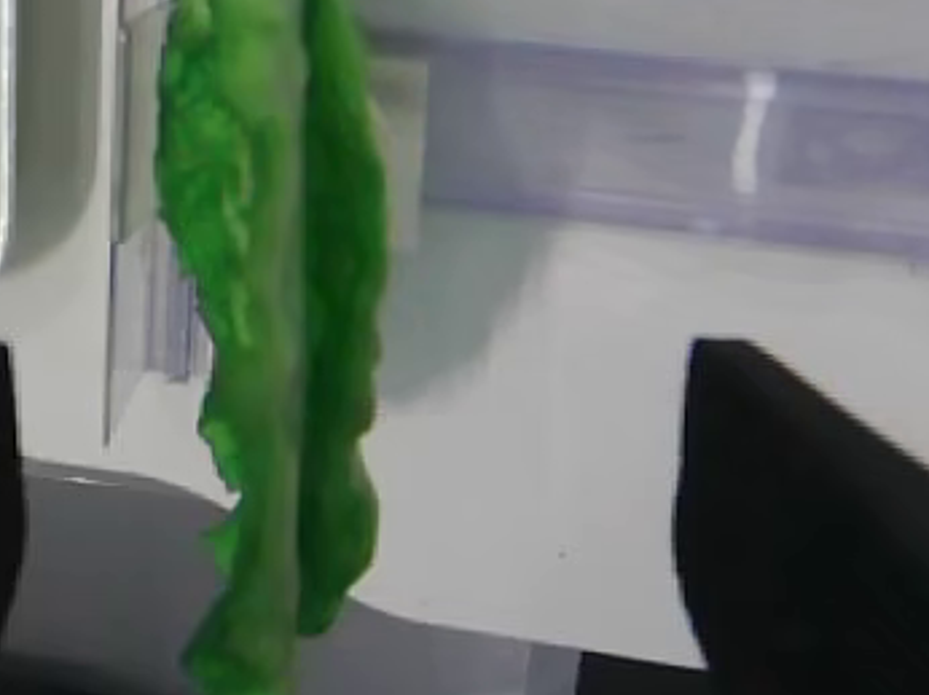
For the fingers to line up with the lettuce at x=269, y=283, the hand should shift 0.3in left.
